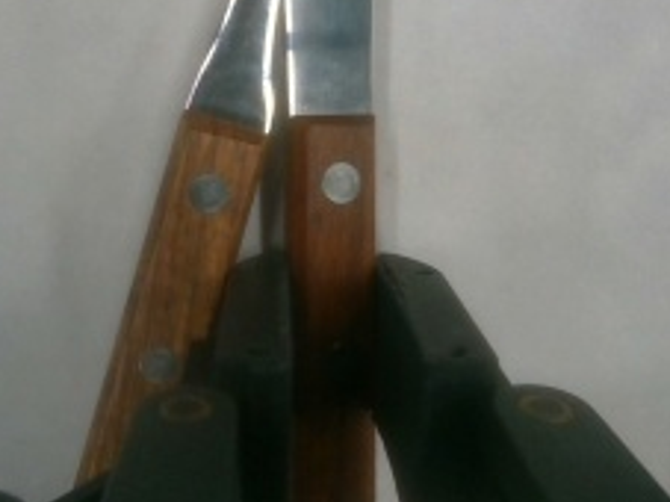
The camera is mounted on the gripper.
Can you tell how far pixel (329, 69) is from the camera? Roughly is fine. Answer in a sentence. Answer: Measured from the camera, pixel (329, 69) is 8 centimetres away.
Depth of pixel (95, 335) from the viewer? Roughly is fine. Answer in a sentence. Answer: Relative to the camera, pixel (95, 335) sits at a depth of 10 centimetres.
What distance is pixel (636, 22) from the camera at? Roughly is fine. Answer in a sentence. Answer: Measured from the camera, pixel (636, 22) is 11 centimetres away.
Please report the distance between the lens and pixel (92, 122). Roughly is fine. Answer in a sentence. Answer: Pixel (92, 122) has a depth from the camera of 10 centimetres.
Let me know the depth of pixel (458, 36). Roughly is fine. Answer in a sentence. Answer: From where the picture was taken, pixel (458, 36) is about 11 centimetres away.
